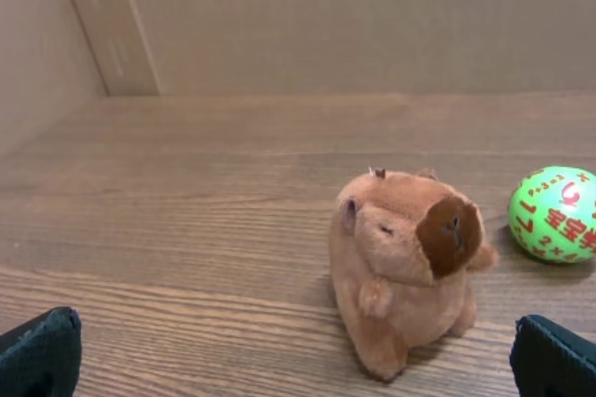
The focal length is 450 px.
Suppose a bug flipped the camera feed horizontally. Would the green ball then show up to the right or left of the brown plush animal? Format: JSON
Answer: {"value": "left"}
After the wrist spins the camera half a turn around its viewing axis, where would the brown plush animal be relative to the green ball: left or right? Format: JSON
Answer: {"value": "right"}
